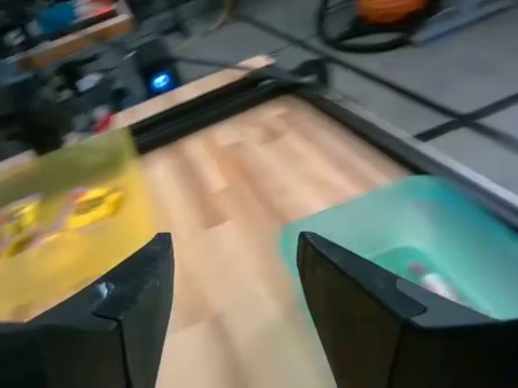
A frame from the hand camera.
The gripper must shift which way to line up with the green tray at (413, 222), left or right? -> Right.
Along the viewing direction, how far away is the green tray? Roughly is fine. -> 28 centimetres.
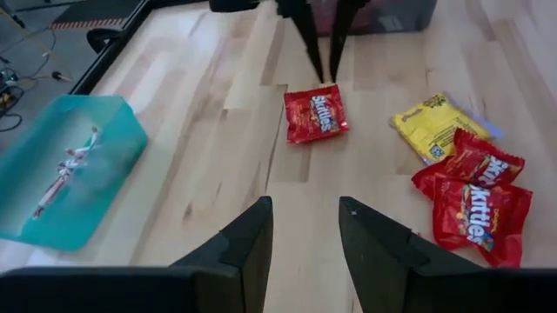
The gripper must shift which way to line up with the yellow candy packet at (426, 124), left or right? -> Right.
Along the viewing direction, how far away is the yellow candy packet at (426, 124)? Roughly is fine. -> 29 centimetres.
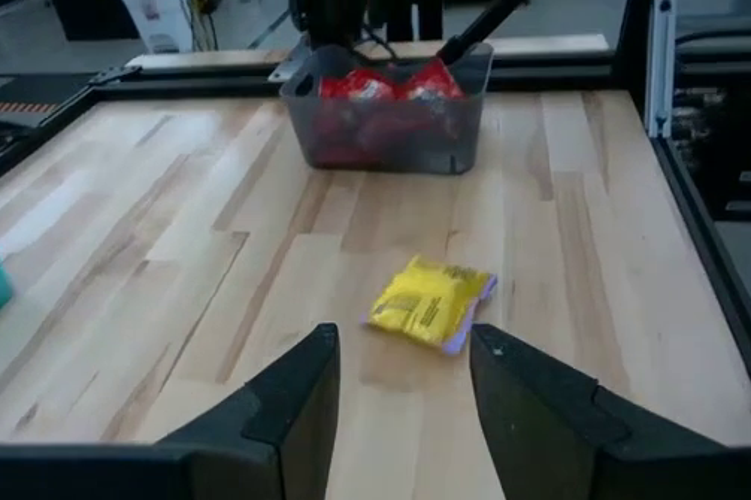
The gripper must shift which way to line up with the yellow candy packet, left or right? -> Right.
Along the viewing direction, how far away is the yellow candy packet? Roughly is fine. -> 33 centimetres.
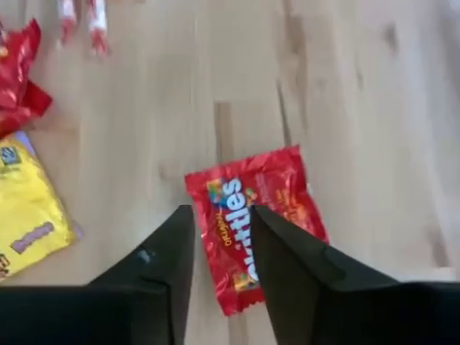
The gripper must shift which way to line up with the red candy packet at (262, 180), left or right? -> Right.
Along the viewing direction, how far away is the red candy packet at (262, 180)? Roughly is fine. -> 19 centimetres.
